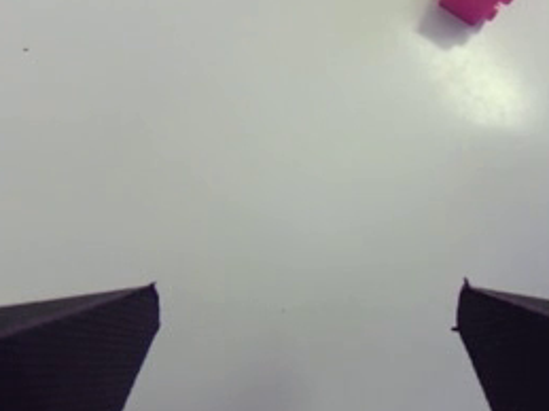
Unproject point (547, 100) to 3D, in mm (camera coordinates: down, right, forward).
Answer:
(-45, 120, 185)

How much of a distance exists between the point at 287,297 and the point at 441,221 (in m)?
0.07

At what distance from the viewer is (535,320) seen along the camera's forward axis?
75 millimetres

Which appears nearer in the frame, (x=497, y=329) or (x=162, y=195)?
(x=497, y=329)

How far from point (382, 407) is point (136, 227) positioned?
0.12m

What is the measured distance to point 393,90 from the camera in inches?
7.14

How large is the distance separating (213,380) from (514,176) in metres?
0.14

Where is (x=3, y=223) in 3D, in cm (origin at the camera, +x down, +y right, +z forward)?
(0.9, -10.8, 17.1)

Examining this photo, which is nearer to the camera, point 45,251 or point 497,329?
point 497,329

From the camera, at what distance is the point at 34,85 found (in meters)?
0.17

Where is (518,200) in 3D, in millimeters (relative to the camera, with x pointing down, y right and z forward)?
(-1, 100, 181)

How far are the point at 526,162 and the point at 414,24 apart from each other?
0.246ft

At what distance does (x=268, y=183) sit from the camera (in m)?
0.18

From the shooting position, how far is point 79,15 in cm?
17.8

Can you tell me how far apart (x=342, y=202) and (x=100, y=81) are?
0.10m

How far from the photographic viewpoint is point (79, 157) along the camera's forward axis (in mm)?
174

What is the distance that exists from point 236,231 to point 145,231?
0.03 metres

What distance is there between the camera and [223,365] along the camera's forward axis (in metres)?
0.17

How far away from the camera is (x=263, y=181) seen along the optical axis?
0.18 metres

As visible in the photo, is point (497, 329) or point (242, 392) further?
point (242, 392)

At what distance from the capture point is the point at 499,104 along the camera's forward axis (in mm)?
183
